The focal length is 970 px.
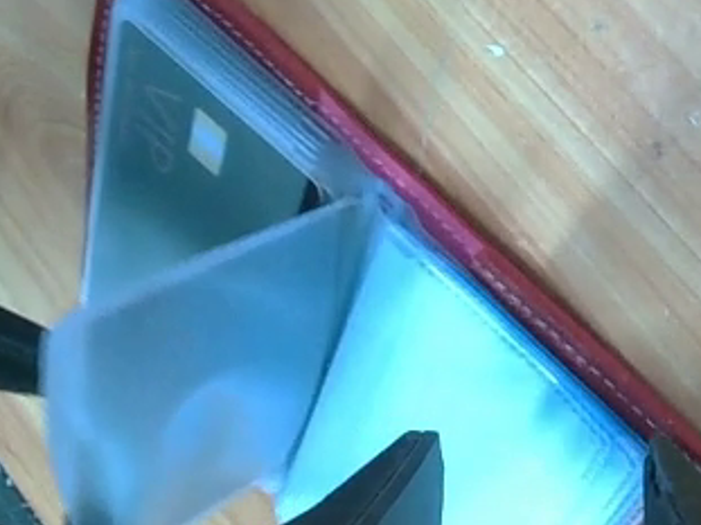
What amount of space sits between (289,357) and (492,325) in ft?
0.144

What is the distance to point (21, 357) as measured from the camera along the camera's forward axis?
0.191 m

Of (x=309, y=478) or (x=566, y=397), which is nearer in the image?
(x=566, y=397)

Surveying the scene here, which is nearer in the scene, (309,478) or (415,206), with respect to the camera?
(415,206)

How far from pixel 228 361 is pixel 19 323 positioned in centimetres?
4.2

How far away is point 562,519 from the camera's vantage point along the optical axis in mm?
155

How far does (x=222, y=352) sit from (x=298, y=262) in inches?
0.78

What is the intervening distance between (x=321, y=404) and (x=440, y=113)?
0.067 meters

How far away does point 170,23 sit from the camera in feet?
0.634

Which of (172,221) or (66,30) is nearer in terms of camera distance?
(172,221)

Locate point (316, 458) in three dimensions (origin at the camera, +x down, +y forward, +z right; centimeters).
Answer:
(4.1, 20.7, -0.6)

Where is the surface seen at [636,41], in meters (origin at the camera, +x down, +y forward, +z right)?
(-0.031, 0.131, 0.039)

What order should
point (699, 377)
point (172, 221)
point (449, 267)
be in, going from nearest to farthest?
point (699, 377), point (449, 267), point (172, 221)

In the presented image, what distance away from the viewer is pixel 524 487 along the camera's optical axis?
0.526ft

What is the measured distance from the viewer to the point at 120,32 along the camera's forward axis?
7.87 inches

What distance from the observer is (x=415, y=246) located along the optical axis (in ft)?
0.546

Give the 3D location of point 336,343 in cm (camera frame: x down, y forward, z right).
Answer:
(1.6, 18.9, -0.2)

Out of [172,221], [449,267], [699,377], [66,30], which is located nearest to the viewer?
[699,377]

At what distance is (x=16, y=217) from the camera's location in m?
0.304

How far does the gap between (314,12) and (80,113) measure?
9.5cm

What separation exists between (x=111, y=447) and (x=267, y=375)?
0.032 m

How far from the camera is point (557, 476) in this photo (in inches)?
6.07

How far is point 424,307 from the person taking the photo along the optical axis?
0.168 m
